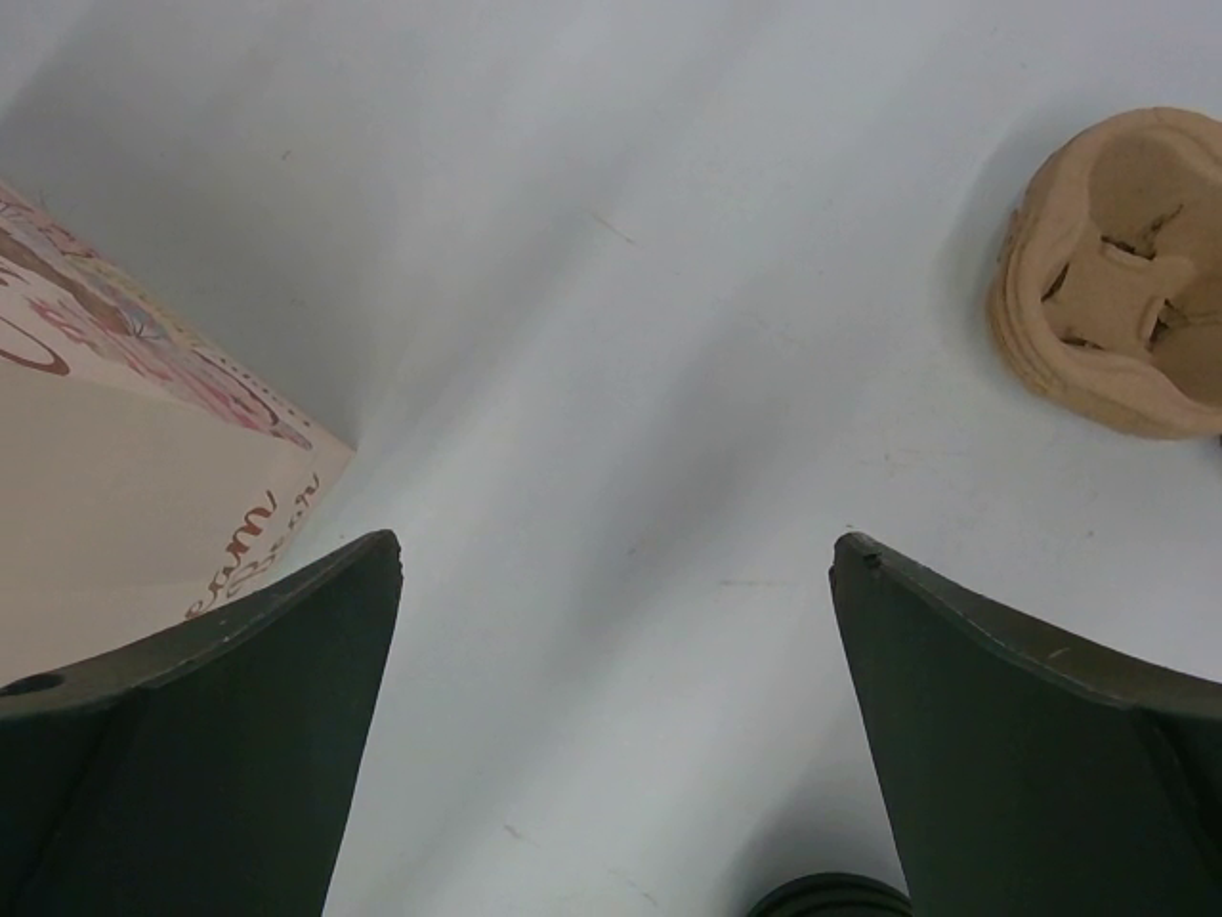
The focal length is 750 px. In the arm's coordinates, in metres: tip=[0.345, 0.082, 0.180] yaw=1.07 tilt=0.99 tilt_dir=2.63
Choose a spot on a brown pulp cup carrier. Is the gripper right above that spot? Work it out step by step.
Brown pulp cup carrier: at (1104, 297)
Spot straight below the gripper: (613, 543)
Offset right in the image ≈ 0.195 m
Offset up in the image ≈ 0.095 m
Image right, in the arm's axes = (cos(yaw), sin(yaw)) = (cos(1.07), sin(1.07)) = (0.480, 0.877)
Image up, in the arm's axes = (-sin(yaw), cos(yaw)) = (-0.877, 0.480)
Move = offset right × image right + offset up × image up = 0.195 × (0.480, 0.877) + 0.095 × (-0.877, 0.480) = (0.010, 0.217) m
Goal = tip + move = (0.345, 0.082) + (0.010, 0.217) = (0.355, 0.299) m
Length of the move = √(0.010² + 0.217²) = 0.217 m
Lined up (within 0.02 m)? 0.217 ≥ 0.02, so no
